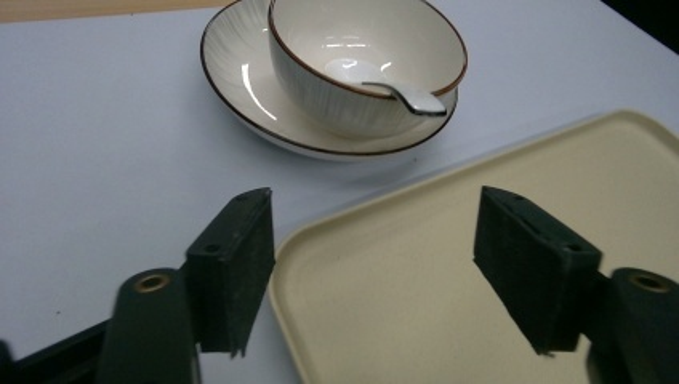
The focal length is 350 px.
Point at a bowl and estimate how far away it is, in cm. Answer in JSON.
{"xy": [345, 44], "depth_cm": 23.6}
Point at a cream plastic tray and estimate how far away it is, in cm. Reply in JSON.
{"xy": [393, 316], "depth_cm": 17.6}
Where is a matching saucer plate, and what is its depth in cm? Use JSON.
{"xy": [234, 44], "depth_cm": 25.0}
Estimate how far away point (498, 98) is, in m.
0.310
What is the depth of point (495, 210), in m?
0.088
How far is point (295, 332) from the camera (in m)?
0.161
